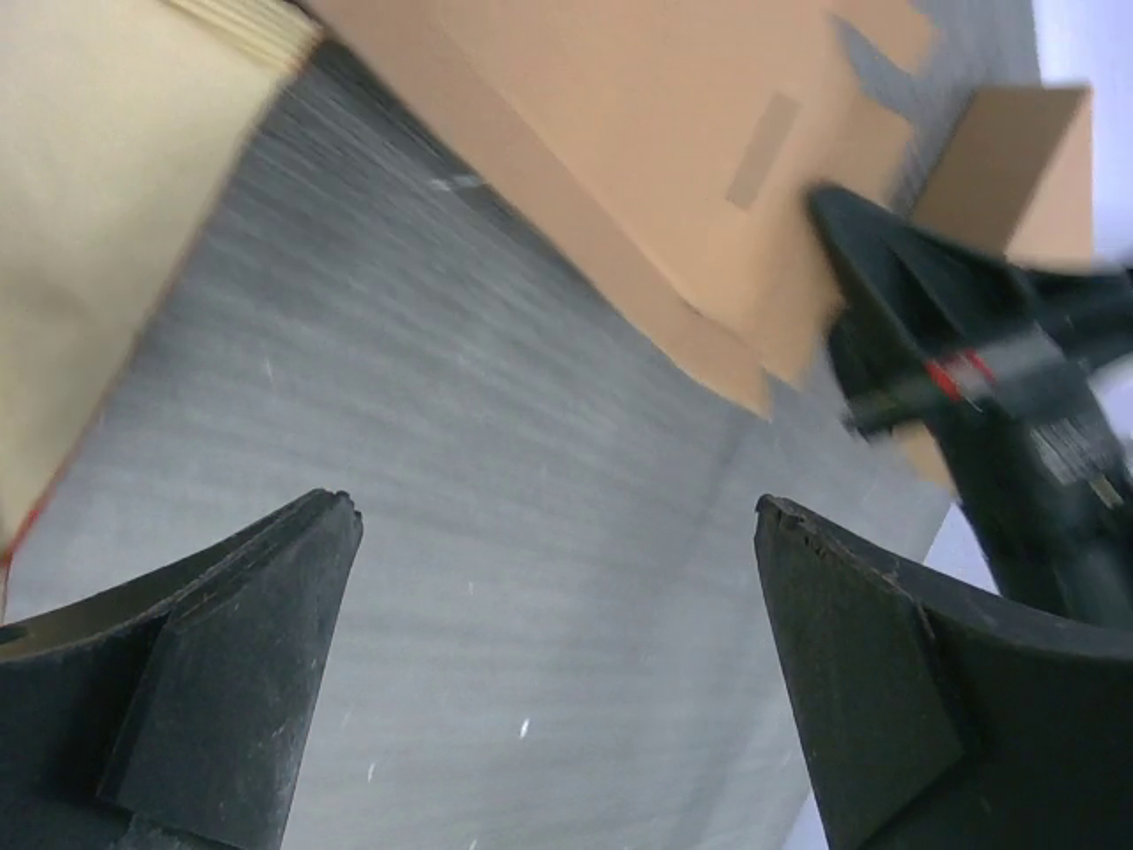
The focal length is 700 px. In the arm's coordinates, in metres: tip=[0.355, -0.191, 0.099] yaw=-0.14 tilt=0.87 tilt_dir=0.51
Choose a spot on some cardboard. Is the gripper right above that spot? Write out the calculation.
Cardboard: pixel (1009, 190)
Spot straight below the gripper: (354, 408)
Gap right in the picture ≈ 0.380 m
Gap up in the picture ≈ 0.049 m
Picture right, in the arm's axes = (cos(yaw), sin(yaw)) = (cos(-0.14), sin(-0.14)) = (0.990, -0.140)
Picture up, in the arm's axes = (-sin(yaw), cos(yaw)) = (0.140, 0.990)
Move = gap right × picture right + gap up × picture up = 0.380 × (0.990, -0.140) + 0.049 × (0.140, 0.990) = (0.383, -0.005) m
Goal = tip + move = (0.355, -0.191) + (0.383, -0.005) = (0.738, -0.196) m
Distance to move = √(0.383² + (-0.005)²) = 0.383 m
Lined up (within 0.02 m)? 0.383 ≥ 0.02, so no
